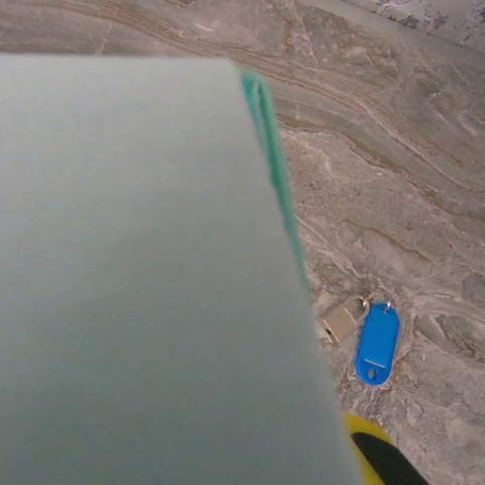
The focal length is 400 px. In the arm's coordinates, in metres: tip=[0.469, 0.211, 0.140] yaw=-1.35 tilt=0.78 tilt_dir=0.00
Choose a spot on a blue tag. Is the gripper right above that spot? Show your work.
Blue tag: at (377, 348)
Where the gripper would land: (158, 382)
Offset right in the picture ≈ 0.129 m
Offset up in the picture ≈ 0.016 m
Picture right, in the arm's axes = (cos(yaw), sin(yaw)) = (cos(-1.35), sin(-1.35)) = (0.219, -0.976)
Picture up, in the arm's axes = (-sin(yaw), cos(yaw)) = (0.976, 0.219)
Move = offset right · picture right + offset up · picture up = 0.129 · (0.219, -0.976) + 0.016 · (0.976, 0.219) = (0.044, -0.122) m
New position = tip + move = (0.469, 0.211) + (0.044, -0.122) = (0.513, 0.089) m
Distance to move = √(0.044² + (-0.122)²) = 0.130 m
Lined up (within 0.02 m)? 0.130 ≥ 0.02, so no
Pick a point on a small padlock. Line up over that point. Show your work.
Small padlock: at (344, 318)
Where the gripper would land: (158, 382)
Offset right in the picture ≈ 0.110 m
Offset up in the picture ≈ 0.034 m
Picture right, in the arm's axes = (cos(yaw), sin(yaw)) = (cos(-1.35), sin(-1.35)) = (0.219, -0.976)
Picture up, in the arm's axes = (-sin(yaw), cos(yaw)) = (0.976, 0.219)
Move = offset right · picture right + offset up · picture up = 0.110 · (0.219, -0.976) + 0.034 · (0.976, 0.219) = (0.057, -0.100) m
New position = tip + move = (0.469, 0.211) + (0.057, -0.100) = (0.526, 0.111) m
Distance to move = √(0.057² + (-0.100)²) = 0.115 m
Lined up already (within 0.02 m)? 0.115 ≥ 0.02, so no
